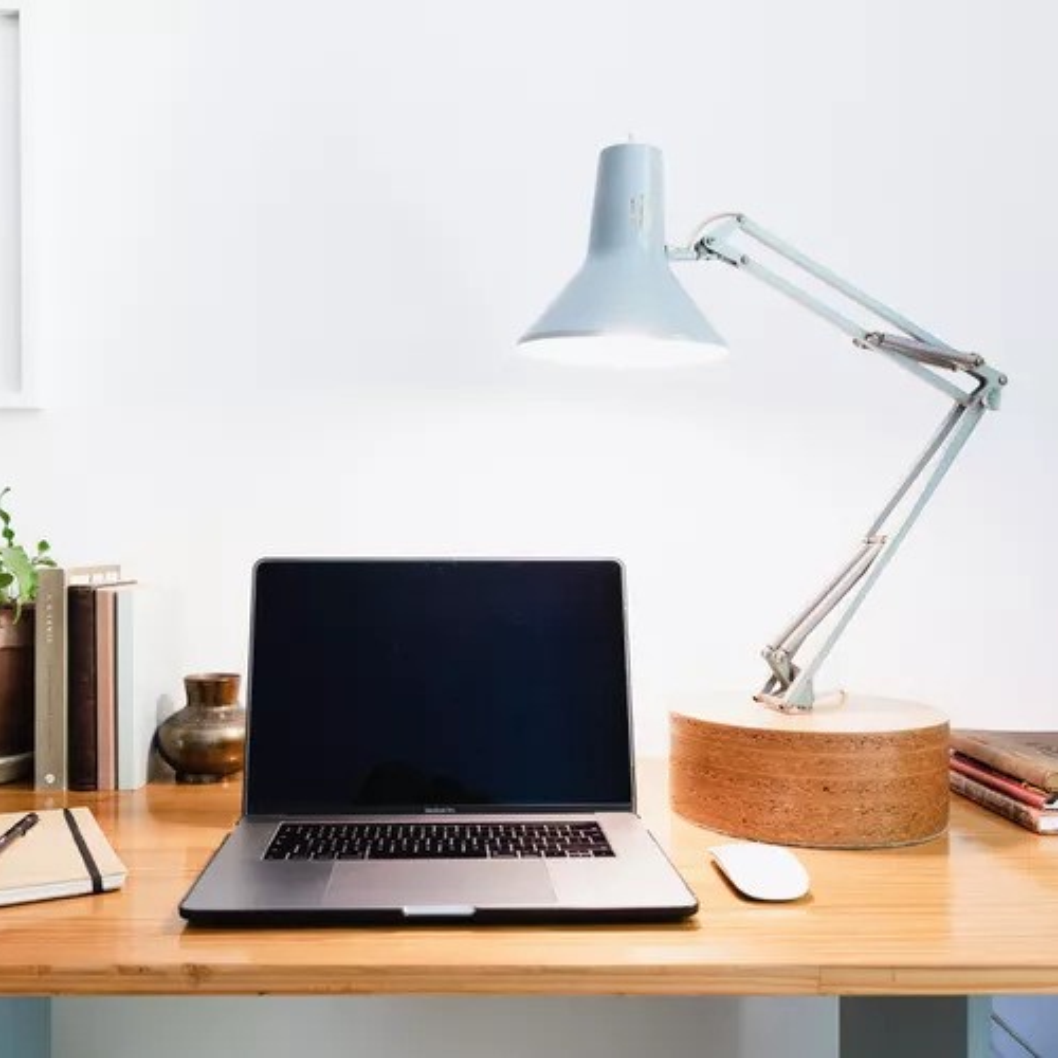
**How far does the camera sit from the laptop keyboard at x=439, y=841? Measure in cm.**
Maybe 110.2 centimetres.

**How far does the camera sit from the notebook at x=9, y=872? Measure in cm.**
Maybe 100.3 centimetres.

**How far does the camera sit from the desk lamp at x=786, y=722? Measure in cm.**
Maybe 113.6 centimetres.

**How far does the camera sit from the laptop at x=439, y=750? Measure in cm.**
Maybe 119.4 centimetres.

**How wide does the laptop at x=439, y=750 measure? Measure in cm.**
That'd be about 35.1 centimetres.

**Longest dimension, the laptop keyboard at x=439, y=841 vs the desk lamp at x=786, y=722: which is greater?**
The desk lamp is the larger one.

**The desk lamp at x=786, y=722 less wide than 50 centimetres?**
Yes

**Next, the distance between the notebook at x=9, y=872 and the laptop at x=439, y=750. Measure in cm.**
Just about 38.9 centimetres.

